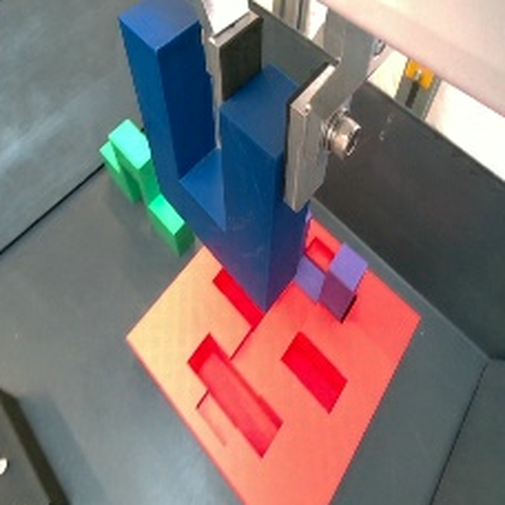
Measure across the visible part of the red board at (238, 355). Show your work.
Physical size: about 24.6 cm
Edge pixels: (148, 311), (371, 420)
Size in the image = sqrt((371 - 148)^2 + (420 - 311)^2) = 248 px
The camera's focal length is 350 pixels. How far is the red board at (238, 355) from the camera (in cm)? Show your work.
Distance = focal length * physical size / size in the image = 350 * 24.6 / 248 = 34.7 cm
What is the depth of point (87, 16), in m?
0.52
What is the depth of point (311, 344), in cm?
37.5
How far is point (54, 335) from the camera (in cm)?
42.4
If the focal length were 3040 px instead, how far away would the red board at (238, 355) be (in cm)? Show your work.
Distance = focal length * physical size / size in the image = 3040 * 24.6 / 248 = 301.5 cm
